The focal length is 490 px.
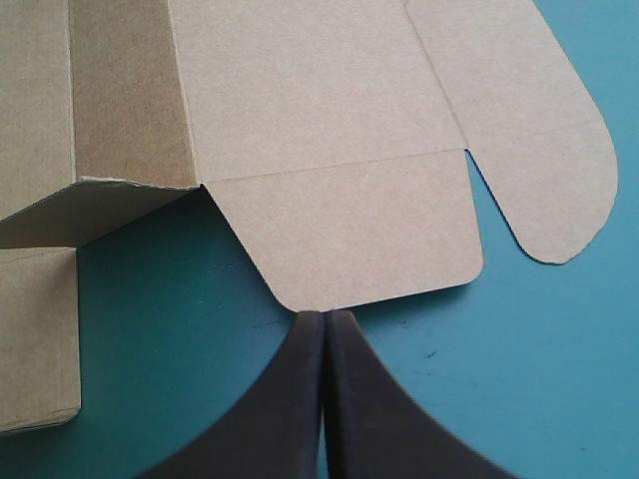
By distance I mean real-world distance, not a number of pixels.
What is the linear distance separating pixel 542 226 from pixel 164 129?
0.856 feet

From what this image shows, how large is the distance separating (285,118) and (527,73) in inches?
7.23

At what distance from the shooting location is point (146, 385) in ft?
0.937

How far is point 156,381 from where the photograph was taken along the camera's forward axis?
0.938 ft

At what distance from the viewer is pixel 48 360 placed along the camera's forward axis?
0.953 ft

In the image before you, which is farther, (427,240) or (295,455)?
(427,240)

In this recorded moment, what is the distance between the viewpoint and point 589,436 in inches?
10.41

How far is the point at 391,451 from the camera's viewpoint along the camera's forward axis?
0.215 ft

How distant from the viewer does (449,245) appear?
1.029ft

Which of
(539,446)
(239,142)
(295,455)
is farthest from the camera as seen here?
(239,142)

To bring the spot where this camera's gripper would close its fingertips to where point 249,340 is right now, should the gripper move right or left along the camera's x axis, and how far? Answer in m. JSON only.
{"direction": "left", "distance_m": 0.043}

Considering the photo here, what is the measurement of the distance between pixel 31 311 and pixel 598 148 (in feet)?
1.257

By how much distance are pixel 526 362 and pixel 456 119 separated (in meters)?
0.171

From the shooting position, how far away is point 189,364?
28.9 cm

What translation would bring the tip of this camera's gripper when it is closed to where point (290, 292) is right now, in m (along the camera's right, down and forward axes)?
(-0.019, 0.015, 0.181)

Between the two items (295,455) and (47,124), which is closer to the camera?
(295,455)

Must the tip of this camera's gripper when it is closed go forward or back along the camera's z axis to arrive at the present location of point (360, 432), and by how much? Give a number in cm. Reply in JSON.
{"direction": "back", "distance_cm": 5.2}

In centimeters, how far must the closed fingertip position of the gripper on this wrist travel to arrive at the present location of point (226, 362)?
18.3

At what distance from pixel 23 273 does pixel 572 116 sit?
38.4cm

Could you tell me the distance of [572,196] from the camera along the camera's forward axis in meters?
0.325

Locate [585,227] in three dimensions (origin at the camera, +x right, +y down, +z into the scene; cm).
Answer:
(16.9, 0.7, 31.6)

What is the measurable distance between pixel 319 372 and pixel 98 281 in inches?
10.30

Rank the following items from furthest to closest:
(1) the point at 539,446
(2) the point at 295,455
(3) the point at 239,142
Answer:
1. (3) the point at 239,142
2. (1) the point at 539,446
3. (2) the point at 295,455

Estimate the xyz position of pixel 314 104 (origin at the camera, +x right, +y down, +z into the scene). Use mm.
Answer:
(-3, -83, 367)

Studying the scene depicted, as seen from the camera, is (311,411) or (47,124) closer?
(311,411)

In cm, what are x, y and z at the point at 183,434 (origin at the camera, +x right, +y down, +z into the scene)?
(-7.4, 12.0, 27.3)

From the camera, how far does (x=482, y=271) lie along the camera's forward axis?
30.6cm
